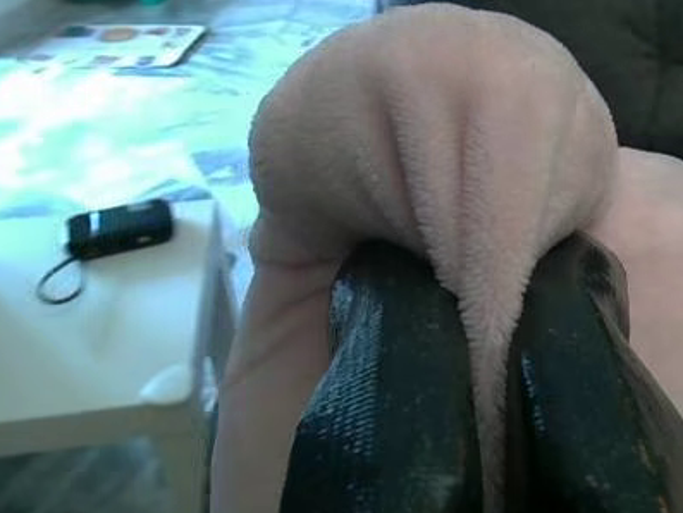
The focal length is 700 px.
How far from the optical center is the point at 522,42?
0.275 ft

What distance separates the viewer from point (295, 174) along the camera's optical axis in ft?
0.29

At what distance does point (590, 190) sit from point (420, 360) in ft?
0.14

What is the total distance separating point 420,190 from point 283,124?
0.02 meters

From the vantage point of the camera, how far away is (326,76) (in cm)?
8.5

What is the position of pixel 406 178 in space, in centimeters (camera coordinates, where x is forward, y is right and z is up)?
(7.6, 0.7, 0.9)

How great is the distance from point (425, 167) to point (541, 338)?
23 mm

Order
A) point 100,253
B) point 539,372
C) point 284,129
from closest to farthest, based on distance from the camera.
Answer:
point 539,372, point 284,129, point 100,253

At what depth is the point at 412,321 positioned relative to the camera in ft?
0.22

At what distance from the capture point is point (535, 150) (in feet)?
0.25

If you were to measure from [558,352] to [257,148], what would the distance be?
0.05 meters

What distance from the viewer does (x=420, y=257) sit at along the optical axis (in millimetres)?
78

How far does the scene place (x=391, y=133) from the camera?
0.257ft

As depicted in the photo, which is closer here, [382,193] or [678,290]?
[382,193]

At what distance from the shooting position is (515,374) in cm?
6.4

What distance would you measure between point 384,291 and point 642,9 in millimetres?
763

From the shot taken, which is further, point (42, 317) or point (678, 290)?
point (42, 317)

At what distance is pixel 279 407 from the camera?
0.10 meters

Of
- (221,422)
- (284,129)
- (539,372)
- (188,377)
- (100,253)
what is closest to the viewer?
(539,372)

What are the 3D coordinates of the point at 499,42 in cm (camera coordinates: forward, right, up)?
(8.2, 1.9, 2.6)

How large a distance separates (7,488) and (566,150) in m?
1.11

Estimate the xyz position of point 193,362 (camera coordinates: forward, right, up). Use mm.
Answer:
(703, -143, -102)
